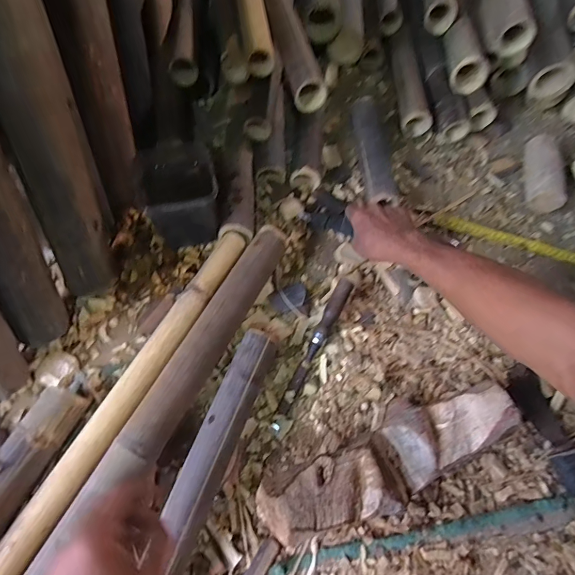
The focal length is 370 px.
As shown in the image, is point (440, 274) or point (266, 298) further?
point (266, 298)

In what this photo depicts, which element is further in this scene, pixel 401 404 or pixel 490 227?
pixel 490 227

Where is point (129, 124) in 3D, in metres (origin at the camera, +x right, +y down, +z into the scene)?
(-0.246, -0.254, 0.568)

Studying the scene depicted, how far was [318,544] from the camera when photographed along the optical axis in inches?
17.22

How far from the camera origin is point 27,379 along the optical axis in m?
0.501

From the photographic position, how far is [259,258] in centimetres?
54.9

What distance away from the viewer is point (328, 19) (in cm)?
72.5

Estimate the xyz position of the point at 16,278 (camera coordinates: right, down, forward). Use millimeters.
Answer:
(-325, -10, 439)

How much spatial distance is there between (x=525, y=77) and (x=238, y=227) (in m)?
0.701

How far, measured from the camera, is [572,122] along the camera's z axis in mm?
784

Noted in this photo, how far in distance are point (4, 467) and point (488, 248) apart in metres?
0.749

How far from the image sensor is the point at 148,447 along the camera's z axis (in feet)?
1.397

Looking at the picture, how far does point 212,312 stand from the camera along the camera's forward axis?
1.633ft

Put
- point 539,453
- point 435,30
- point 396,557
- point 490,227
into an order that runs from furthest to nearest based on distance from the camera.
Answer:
point 435,30 > point 490,227 > point 539,453 > point 396,557

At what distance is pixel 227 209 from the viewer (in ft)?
1.910

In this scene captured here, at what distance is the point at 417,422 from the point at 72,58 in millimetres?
640

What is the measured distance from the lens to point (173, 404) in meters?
0.449

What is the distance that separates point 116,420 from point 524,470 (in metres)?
0.536

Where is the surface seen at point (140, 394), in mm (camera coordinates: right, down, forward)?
(-190, 138, 474)

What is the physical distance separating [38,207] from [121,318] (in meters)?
0.186

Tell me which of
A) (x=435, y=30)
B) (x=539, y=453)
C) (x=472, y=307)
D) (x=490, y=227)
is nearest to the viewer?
(x=472, y=307)

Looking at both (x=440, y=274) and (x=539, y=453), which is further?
(x=539, y=453)

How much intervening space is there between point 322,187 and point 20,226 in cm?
46.5
